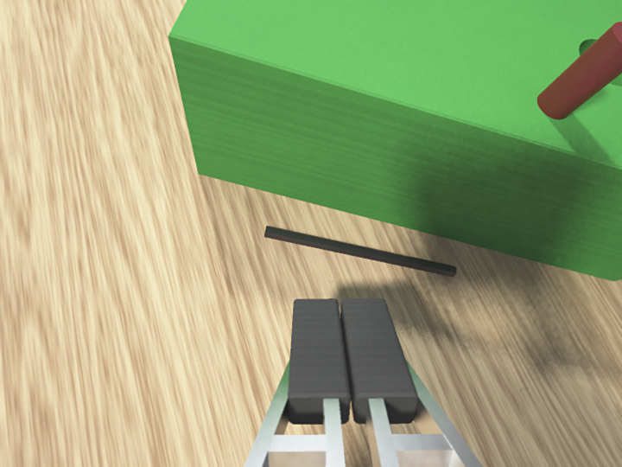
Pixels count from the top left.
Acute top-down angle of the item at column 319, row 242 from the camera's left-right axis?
9°
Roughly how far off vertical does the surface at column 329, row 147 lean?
0°
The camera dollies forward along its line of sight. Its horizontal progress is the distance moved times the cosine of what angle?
65°
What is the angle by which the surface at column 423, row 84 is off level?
0°
